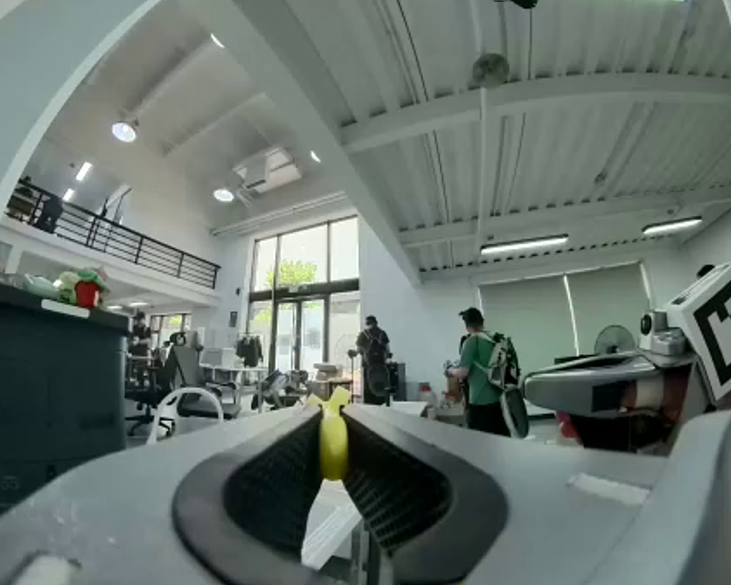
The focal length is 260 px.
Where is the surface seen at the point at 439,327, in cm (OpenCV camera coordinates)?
(140.8, 67.8, 501.4)

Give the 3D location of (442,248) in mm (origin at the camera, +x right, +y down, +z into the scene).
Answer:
(1274, -716, 4283)

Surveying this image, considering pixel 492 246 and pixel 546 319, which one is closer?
pixel 492 246

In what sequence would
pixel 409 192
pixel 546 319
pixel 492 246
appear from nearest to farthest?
pixel 409 192 → pixel 492 246 → pixel 546 319

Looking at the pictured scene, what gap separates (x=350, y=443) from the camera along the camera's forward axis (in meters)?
0.098

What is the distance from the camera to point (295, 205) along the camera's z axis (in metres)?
5.850

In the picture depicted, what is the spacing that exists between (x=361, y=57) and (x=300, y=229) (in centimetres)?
546.3

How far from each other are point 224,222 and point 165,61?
14.570ft

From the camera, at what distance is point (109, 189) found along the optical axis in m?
3.921

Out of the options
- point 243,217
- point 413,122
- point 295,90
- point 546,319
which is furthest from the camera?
point 243,217

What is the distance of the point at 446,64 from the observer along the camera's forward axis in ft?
4.452

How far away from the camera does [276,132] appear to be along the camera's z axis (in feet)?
15.116

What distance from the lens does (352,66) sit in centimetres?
135.9

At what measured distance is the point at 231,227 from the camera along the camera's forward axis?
6.433 meters

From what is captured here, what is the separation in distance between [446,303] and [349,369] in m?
2.357

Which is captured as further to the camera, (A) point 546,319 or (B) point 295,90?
(A) point 546,319

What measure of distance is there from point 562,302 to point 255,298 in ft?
22.585

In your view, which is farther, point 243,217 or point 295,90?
point 243,217

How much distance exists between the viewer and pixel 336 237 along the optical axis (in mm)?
6149

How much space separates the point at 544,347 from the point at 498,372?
8.786 feet

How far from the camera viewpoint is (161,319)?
18.462 feet

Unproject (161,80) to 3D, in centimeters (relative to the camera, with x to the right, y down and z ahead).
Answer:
(-354.3, -387.3, 305.3)

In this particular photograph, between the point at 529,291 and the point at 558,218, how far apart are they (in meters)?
2.087
